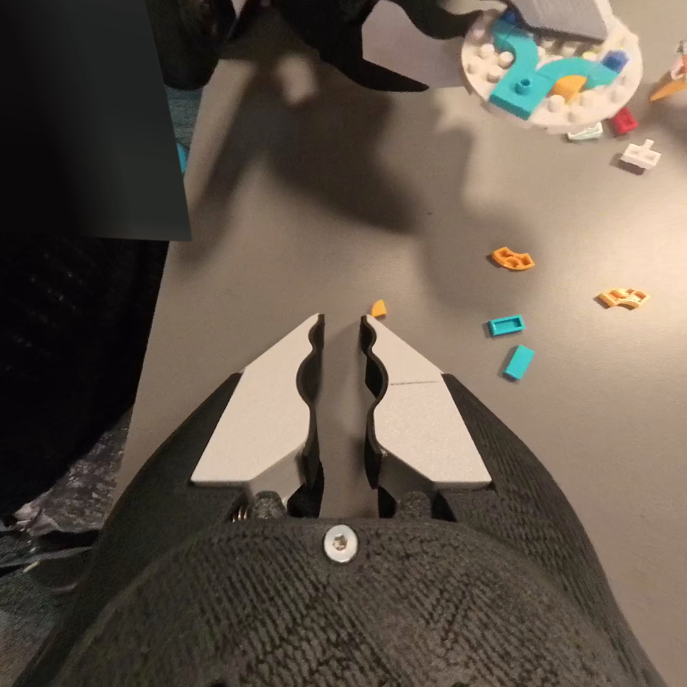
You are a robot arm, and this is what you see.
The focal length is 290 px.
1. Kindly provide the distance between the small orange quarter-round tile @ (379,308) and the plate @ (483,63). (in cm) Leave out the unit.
10.3
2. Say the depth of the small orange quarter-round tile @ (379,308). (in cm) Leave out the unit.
15.5
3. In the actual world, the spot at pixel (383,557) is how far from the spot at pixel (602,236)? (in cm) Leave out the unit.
19.4
